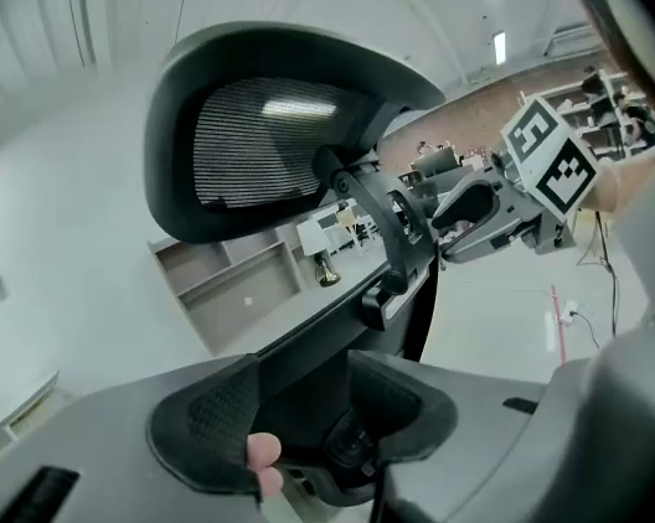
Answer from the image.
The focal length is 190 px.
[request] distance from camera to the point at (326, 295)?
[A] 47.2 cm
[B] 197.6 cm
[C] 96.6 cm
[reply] [C]
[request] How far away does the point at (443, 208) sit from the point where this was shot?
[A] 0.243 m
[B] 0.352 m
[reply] [A]
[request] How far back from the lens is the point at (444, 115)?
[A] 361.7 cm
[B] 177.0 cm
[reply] [A]
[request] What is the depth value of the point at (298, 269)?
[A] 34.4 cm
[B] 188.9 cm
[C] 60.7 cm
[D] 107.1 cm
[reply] [D]
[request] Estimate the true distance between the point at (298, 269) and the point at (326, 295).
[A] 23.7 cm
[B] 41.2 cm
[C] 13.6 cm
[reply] [A]
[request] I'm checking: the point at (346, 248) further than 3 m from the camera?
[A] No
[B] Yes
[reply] [B]
